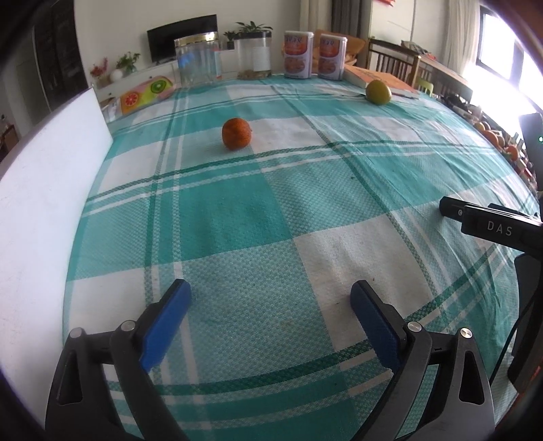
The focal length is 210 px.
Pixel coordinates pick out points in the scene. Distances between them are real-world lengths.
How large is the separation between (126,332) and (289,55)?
0.51 meters

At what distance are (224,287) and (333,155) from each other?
15.8cm

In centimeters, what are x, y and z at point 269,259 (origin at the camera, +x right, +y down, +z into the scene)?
(0.0, 2.1, 12.7)

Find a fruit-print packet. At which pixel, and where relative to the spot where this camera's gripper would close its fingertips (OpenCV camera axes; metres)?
(144,93), offset (-0.247, -0.294, 0.169)

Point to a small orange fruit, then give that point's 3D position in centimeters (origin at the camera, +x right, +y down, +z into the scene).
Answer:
[236,133], at (-3.0, -8.4, 18.0)

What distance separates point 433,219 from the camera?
14.4 cm

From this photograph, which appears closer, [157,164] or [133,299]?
[133,299]

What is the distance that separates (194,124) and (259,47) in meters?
0.27

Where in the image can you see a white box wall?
(44, 189)

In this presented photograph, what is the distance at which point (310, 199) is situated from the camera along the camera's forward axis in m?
0.16

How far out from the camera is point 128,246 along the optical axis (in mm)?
131

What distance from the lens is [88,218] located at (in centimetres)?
14.8

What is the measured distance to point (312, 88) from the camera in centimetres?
34.1

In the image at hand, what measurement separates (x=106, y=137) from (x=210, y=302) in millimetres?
286

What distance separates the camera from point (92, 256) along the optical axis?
124mm

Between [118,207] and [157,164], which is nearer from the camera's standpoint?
[118,207]

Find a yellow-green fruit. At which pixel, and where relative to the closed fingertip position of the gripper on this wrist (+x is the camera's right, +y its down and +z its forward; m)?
(377, 92), offset (0.199, -0.276, 0.157)

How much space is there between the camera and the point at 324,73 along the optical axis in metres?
0.39

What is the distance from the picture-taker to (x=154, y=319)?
0.07 m

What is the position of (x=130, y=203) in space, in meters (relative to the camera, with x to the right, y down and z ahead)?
(-0.124, -0.019, 0.158)

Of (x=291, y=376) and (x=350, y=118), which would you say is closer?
(x=291, y=376)
